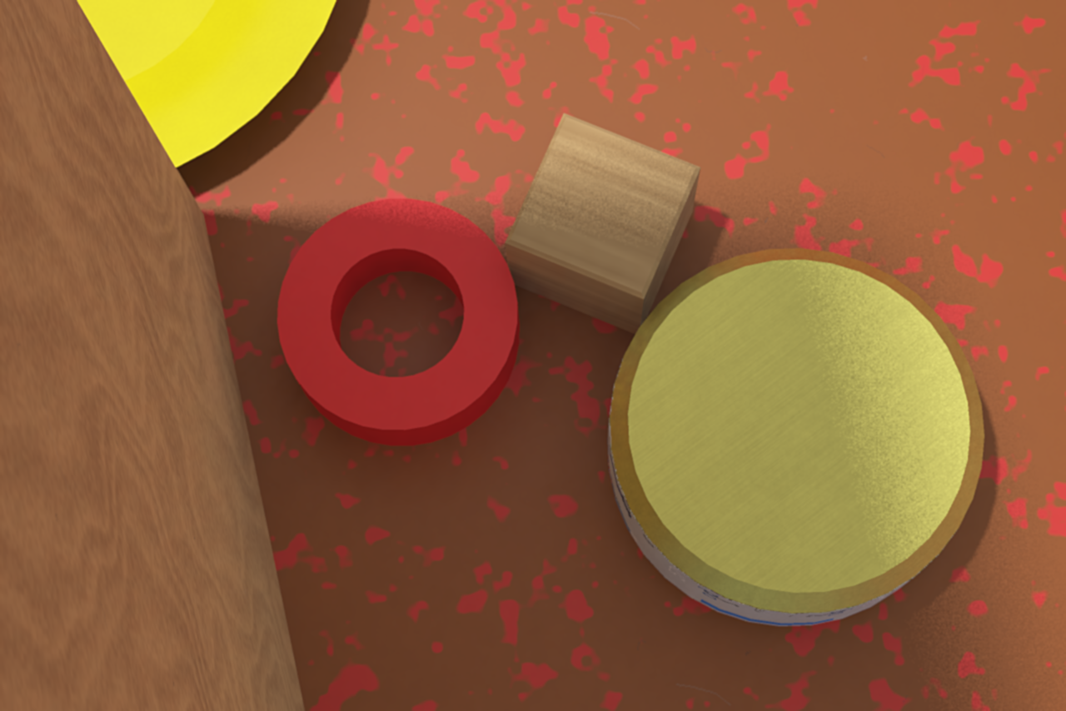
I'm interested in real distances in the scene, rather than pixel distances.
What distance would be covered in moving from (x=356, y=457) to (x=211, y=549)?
0.10 metres

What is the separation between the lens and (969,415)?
0.43 meters

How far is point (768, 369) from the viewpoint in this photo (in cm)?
43.4

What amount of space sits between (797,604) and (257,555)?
4.79 inches

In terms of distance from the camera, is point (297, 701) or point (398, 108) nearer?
point (297, 701)

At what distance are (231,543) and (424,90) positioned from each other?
0.15 m

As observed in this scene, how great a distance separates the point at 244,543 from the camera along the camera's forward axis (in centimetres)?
41.5

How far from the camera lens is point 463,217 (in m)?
0.46

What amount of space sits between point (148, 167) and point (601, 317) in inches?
4.83

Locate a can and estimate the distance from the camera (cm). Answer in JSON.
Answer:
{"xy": [794, 436], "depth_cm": 43.0}

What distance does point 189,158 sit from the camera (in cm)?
46.7

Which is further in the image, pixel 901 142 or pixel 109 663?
pixel 901 142

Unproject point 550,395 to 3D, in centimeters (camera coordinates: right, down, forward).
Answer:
(0.4, 1.0, 47.0)

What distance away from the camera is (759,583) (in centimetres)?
42.2

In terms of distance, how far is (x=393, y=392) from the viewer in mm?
451

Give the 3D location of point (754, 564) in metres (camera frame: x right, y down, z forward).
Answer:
(0.049, 0.046, 0.423)

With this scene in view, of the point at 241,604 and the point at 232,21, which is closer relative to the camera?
the point at 241,604

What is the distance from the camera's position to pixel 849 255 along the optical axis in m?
0.48
